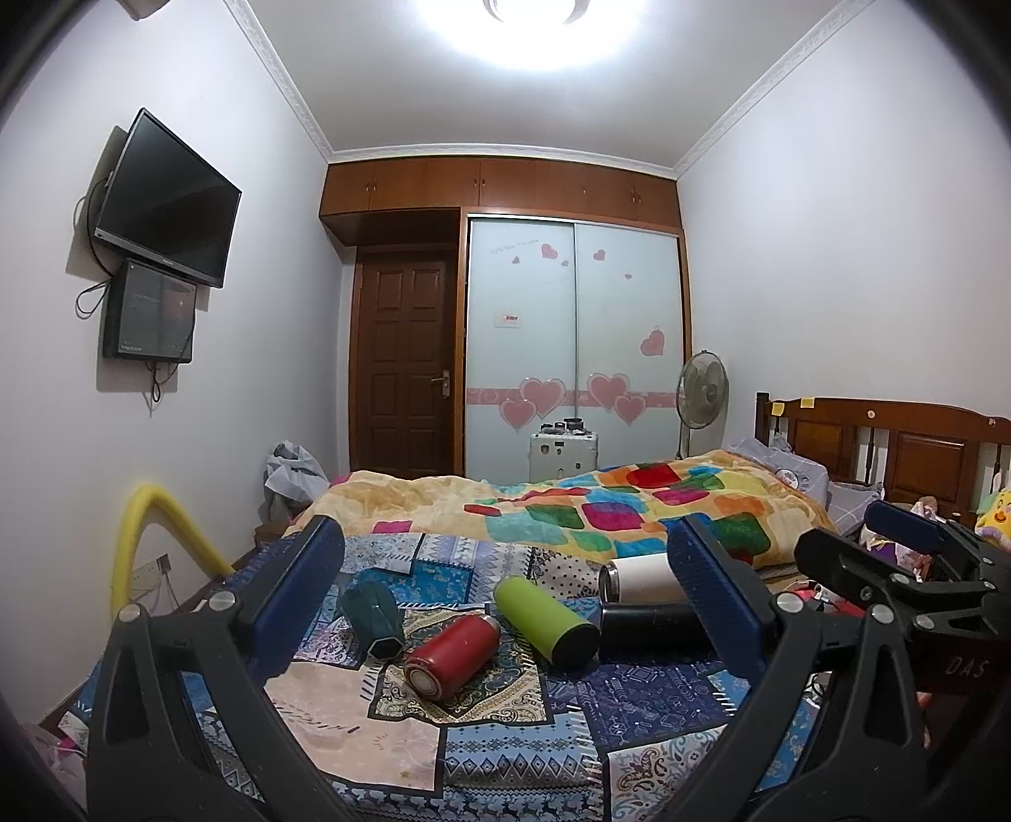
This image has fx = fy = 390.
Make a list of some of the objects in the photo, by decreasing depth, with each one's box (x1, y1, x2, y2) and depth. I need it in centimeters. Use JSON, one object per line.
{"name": "white suitcase", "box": [529, 423, 598, 482], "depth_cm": 202.9}
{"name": "electric fan", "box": [676, 350, 729, 457], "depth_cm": 191.3}
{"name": "gray pillow", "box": [727, 438, 829, 508], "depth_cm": 106.4}
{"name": "colorful blanket", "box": [291, 451, 835, 567], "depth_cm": 103.1}
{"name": "red bottle", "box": [404, 614, 500, 702], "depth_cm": 30.4}

